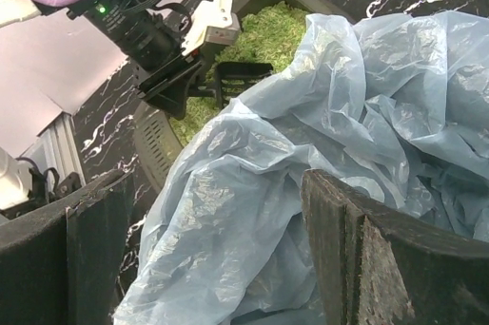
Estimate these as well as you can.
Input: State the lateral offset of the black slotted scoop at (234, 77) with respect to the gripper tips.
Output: right 2.8 centimetres
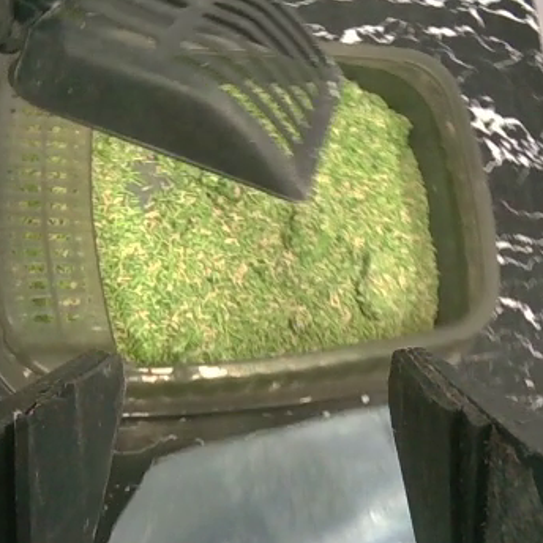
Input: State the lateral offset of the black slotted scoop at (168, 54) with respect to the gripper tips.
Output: left 2.2 centimetres
